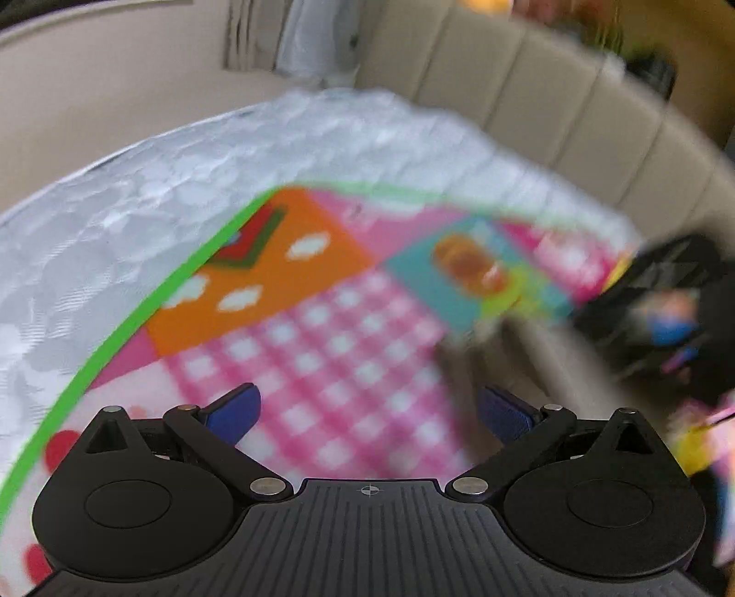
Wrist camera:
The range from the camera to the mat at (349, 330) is 22.5cm.
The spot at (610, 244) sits 44.4cm from the camera.
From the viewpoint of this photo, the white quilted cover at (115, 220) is 24.2cm away.
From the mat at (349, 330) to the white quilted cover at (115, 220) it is 23.5cm.
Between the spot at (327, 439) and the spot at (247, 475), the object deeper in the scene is the spot at (327, 439).
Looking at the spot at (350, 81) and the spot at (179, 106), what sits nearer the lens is the spot at (179, 106).
